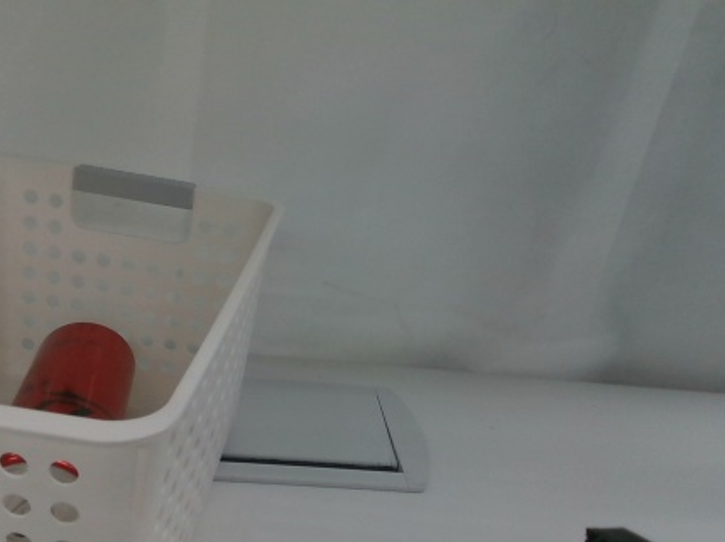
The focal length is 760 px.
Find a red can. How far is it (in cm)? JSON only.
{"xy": [76, 382], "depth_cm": 39.1}
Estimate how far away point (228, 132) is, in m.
0.496
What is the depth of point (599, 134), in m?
0.524
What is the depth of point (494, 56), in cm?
48.9
